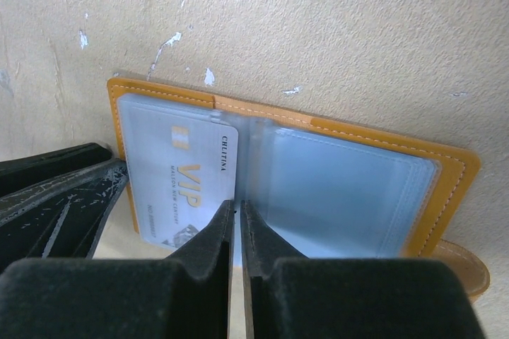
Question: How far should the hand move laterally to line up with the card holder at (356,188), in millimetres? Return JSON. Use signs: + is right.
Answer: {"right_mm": 47}

